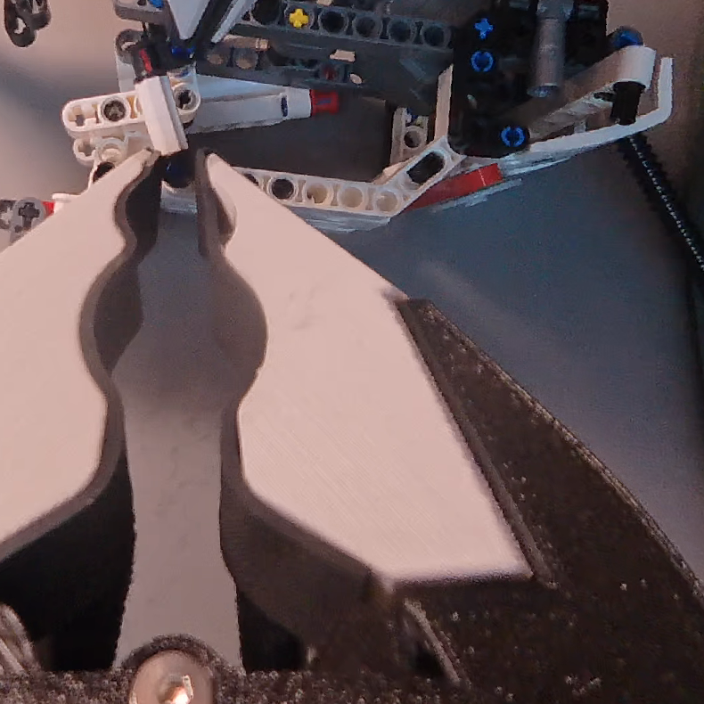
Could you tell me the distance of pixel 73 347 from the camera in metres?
0.08

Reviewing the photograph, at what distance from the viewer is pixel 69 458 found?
72 millimetres

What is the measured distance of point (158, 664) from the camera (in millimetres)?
58

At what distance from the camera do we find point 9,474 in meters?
0.07

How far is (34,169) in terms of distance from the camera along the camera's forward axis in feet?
0.62

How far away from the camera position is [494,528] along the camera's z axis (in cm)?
7.7

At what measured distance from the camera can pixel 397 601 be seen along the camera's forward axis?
6.9 cm
